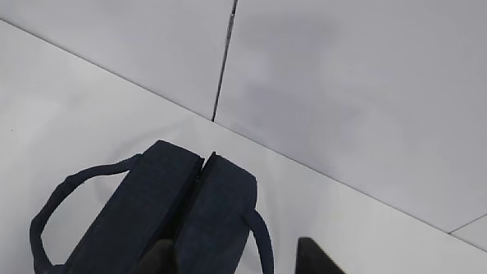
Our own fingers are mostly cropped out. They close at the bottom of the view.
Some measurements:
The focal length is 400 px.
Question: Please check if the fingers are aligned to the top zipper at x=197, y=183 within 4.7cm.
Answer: No.

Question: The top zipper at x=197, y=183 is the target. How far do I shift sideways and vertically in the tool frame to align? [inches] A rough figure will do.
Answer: 1in left and 4in down.

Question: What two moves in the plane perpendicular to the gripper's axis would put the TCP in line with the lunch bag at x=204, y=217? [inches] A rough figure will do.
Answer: 1in left and 4in down.

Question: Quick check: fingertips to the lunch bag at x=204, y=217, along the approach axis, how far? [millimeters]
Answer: ~229mm.

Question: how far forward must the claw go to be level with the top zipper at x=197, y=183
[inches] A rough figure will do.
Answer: ~10in.

